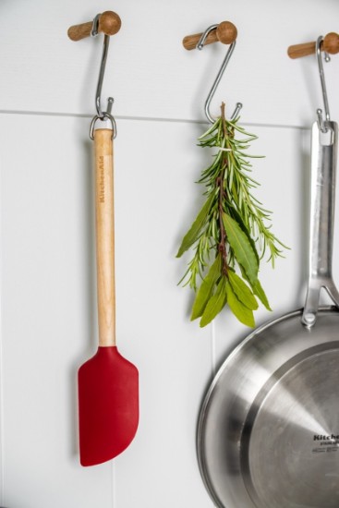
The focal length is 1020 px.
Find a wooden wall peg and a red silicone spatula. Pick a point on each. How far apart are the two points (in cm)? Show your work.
Wooden wall peg: pixel (102, 28), depth: about 93.3 cm
Red silicone spatula: pixel (108, 362), depth: about 94.6 cm
Difference across the image: about 30.8 cm
Depth difference = 94.6 - 93.3 = 1.3 cm
Total distance = sqrt(difference across the image^2 + depth difference^2) = sqrt(30.8^2 + 1.3^2) = 30.8 cm
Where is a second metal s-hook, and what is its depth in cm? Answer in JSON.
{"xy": [209, 38], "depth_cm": 100.3}
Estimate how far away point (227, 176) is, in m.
0.996
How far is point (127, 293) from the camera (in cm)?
100.4
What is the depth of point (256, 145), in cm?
106.0
